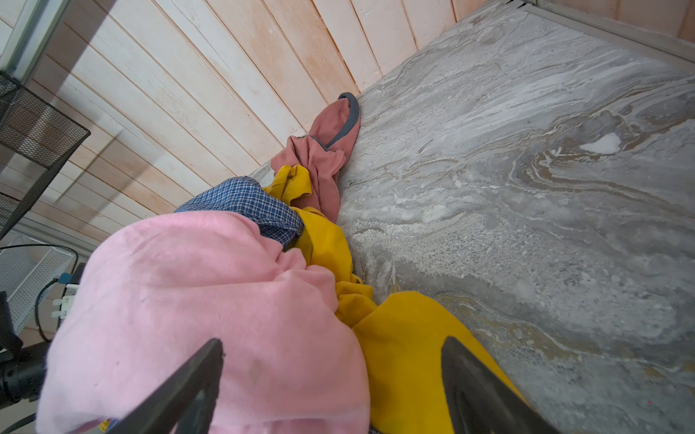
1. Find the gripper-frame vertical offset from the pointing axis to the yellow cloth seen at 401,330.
The gripper's vertical error to the yellow cloth seen at 401,330, expressed in its own frame, is 0.067 m down.
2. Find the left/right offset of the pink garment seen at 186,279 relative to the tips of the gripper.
To be in line with the pink garment seen at 186,279, the fingertips should slide 0.087 m to the left.
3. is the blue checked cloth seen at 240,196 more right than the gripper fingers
Nope
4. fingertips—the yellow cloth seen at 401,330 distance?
The yellow cloth seen at 401,330 sits 0.106 m from the gripper's fingertips.
